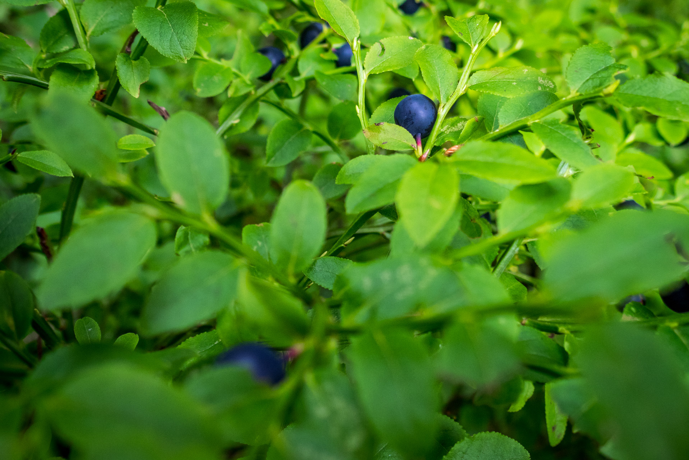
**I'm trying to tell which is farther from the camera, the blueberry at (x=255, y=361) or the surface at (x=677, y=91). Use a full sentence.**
For the blueberry at (x=255, y=361) versus the surface at (x=677, y=91), the deeper object is the surface at (x=677, y=91).

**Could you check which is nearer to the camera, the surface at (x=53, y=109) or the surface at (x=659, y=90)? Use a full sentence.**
Between the surface at (x=659, y=90) and the surface at (x=53, y=109), the nearer to the camera turns out to be the surface at (x=53, y=109).

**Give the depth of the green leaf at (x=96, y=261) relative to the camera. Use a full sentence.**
The camera sees the green leaf at (x=96, y=261) at a depth of 5.8 centimeters.

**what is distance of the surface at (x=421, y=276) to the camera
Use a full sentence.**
The photo places the surface at (x=421, y=276) at a depth of 6.1 centimeters.

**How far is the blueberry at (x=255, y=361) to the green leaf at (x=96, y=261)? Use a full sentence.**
Measured in 3D, the distance from the blueberry at (x=255, y=361) to the green leaf at (x=96, y=261) is 2.1 centimeters.

